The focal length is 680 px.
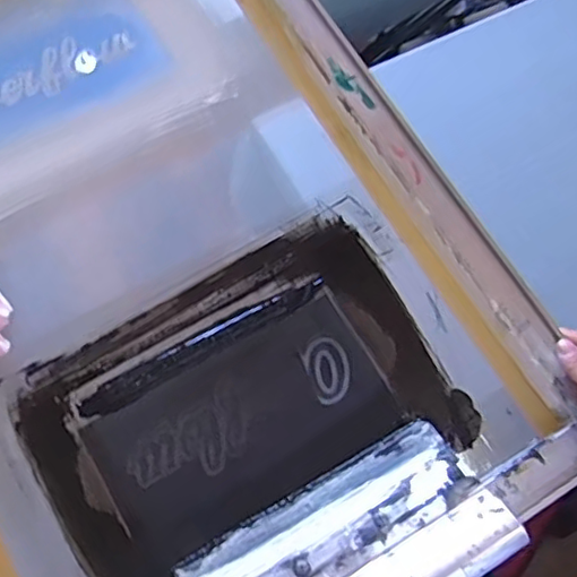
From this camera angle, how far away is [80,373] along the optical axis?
1.780 ft

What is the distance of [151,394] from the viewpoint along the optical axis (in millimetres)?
545

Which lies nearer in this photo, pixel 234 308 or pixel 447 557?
pixel 447 557

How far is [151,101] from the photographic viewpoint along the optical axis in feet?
2.11

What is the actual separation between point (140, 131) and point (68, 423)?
0.909 ft

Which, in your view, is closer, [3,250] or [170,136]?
[3,250]

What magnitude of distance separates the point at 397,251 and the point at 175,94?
257mm

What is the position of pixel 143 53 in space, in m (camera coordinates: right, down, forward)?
(-0.141, -0.227, 0.656)

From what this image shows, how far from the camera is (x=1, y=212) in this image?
1.922ft

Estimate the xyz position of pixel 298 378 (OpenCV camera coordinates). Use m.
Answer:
(0.008, 0.077, 0.575)

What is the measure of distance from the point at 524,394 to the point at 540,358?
0.115ft

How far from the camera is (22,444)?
1.707ft

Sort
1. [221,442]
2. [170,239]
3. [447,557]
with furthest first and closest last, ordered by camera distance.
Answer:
[170,239]
[221,442]
[447,557]

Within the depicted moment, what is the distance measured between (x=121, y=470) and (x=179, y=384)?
8.1 centimetres

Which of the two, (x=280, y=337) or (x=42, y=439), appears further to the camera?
(x=280, y=337)

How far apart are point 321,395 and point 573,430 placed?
205 millimetres

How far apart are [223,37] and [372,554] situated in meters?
0.49

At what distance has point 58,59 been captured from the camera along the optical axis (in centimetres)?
64.0

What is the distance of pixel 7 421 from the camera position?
0.52 metres

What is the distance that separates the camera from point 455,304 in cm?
60.8

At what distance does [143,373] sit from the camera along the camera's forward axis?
1.803 feet

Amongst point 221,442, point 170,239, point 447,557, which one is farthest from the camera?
point 170,239

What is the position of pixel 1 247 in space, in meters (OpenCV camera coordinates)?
(-0.246, -0.035, 0.570)
